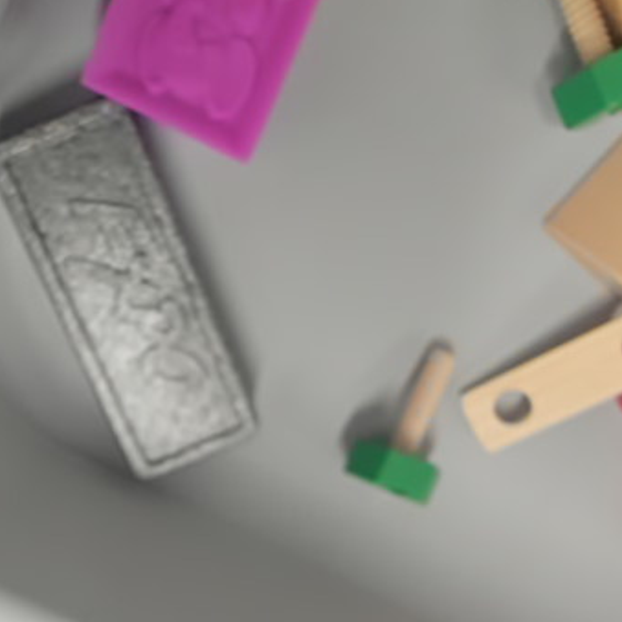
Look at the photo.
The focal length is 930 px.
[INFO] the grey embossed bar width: 1.9 inches
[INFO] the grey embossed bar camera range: 12.5 inches
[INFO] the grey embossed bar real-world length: 5.0 inches
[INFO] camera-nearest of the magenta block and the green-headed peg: The magenta block
